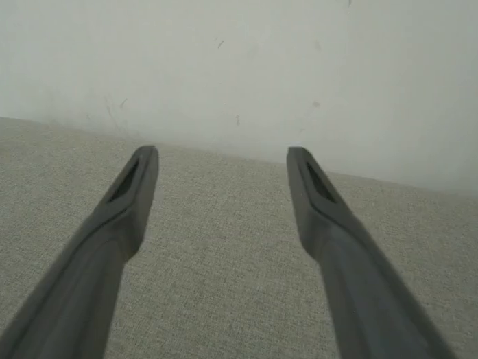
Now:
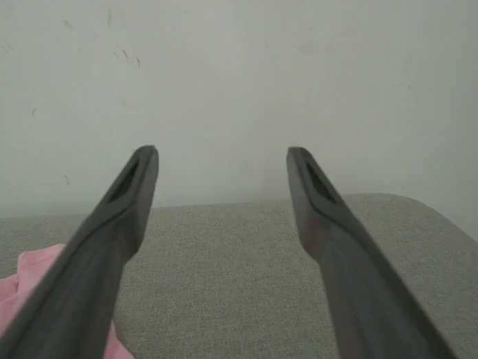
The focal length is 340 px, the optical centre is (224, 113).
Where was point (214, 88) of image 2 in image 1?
[440, 48]
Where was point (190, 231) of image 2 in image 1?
[393, 218]
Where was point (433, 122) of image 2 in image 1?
out of view
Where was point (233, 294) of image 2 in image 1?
[470, 323]
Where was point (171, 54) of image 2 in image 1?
out of view
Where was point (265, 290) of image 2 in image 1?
out of view
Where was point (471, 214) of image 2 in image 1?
out of view
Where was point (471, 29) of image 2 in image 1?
out of view
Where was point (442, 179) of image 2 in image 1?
out of view
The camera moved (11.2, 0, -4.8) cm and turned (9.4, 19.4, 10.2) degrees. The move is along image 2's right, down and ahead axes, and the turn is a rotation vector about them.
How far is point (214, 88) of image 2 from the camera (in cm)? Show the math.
Match in image 1: (440, 48)
Lens distortion: small
With the camera's turn undone = (440, 48) rotated by (-9.4, -19.4, -10.2) degrees = (293, 87)
Shift in x = 293 − 214 = 79 px
Pixels from centre = 293 − 224 = 69 px
Depth = (focal length × move right − pixels from centre × move ahead) / shift = (340 × 11.2 − 69 × (-4.8)) / 79 = (3808 − (-331.2)) / 79 = 4139.2 / 79 = 52.4 cm
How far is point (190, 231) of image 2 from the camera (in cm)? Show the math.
Match in image 1: (393, 218)
Lens distortion: small
With the camera's turn undone = (393, 218) rotated by (-9.4, -19.4, -10.2) degrees = (291, 247)
Shift in x = 291 − 190 = 101 px
Pixels from centre = 291 − 224 = 67 px
Depth = (focal length × move right − pixels from centre × move ahead) / shift = (340 × 11.2 − 67 × (-4.8)) / 101 = (3808 − (-321.6)) / 101 = 4129.6 / 101 = 40.9 cm
